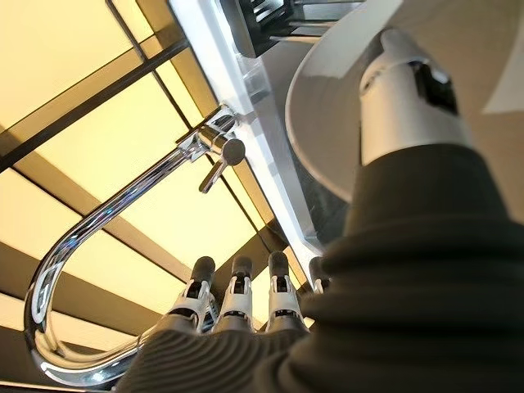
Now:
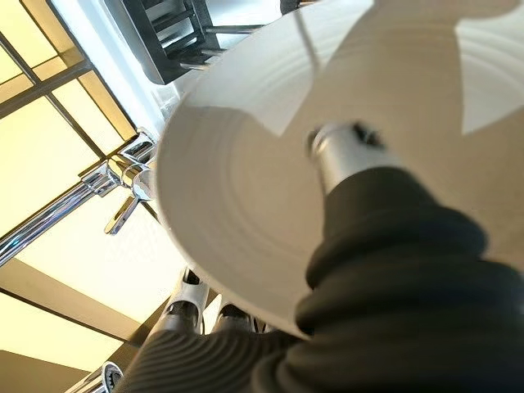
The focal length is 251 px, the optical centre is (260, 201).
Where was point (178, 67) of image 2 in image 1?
[267, 40]
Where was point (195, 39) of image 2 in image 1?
[283, 12]
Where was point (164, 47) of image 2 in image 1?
[258, 21]
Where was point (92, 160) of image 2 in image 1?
[183, 130]
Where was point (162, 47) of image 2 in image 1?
[257, 20]
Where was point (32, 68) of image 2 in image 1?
[139, 43]
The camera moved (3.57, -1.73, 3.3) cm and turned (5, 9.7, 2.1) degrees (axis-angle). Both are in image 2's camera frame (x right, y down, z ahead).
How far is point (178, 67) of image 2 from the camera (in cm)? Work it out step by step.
In image 1: (267, 40)
Lens distortion: small
Corrected for the turn = (267, 40) rotated by (-5, -9.7, -2.1) degrees = (220, 68)
Disparity in x = 220 - 178 = 42 px
Pixels from centre = 220 - 260 = -40 px
Depth = (focal length * move right - pixels from centre * move ahead) / disparity = (251 * 3.57 - (-40) * 3.3) / 42 = (896.07 - (-132)) / 42 = 1028.07 / 42 = 24.5 cm
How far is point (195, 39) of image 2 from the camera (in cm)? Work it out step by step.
In image 1: (283, 12)
Lens distortion: small
Corrected for the turn = (283, 12) rotated by (-5, -9.7, -2.1) degrees = (234, 44)
Disparity in x = 234 - 195 = 39 px
Pixels from centre = 234 - 260 = -26 px
Depth = (focal length * move right - pixels from centre * move ahead) / disparity = (251 * 3.57 - (-26) * 3.3) / 39 = (896.07 - (-85.8)) / 39 = 981.87 / 39 = 25.2 cm
